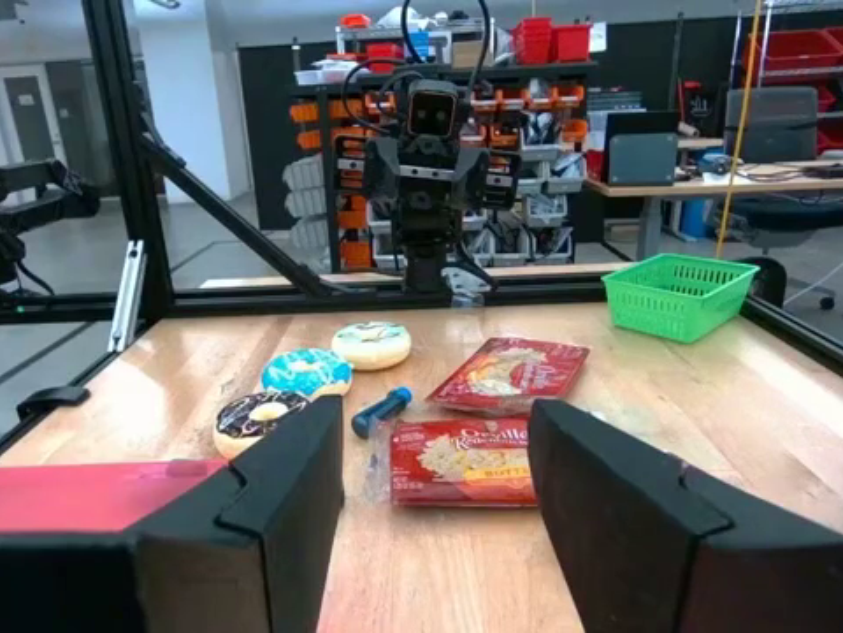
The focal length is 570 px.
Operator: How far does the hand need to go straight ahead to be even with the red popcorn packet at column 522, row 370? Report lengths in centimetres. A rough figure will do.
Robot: 38 cm
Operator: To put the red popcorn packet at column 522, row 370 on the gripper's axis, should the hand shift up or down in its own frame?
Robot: Down
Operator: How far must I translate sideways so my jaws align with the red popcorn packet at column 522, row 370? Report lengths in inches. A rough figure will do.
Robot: Right: 5 in
